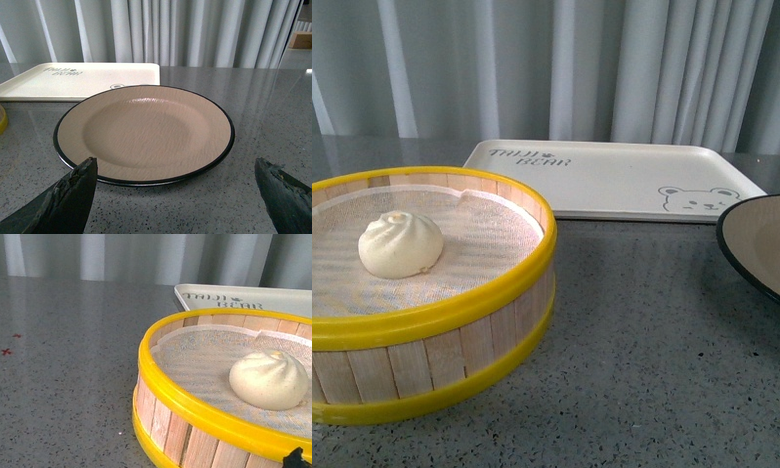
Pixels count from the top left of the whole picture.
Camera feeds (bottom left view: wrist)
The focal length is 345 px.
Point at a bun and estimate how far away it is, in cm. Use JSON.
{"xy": [267, 380], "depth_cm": 26.2}
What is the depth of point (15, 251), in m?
0.669
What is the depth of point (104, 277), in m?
0.687
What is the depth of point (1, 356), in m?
0.393
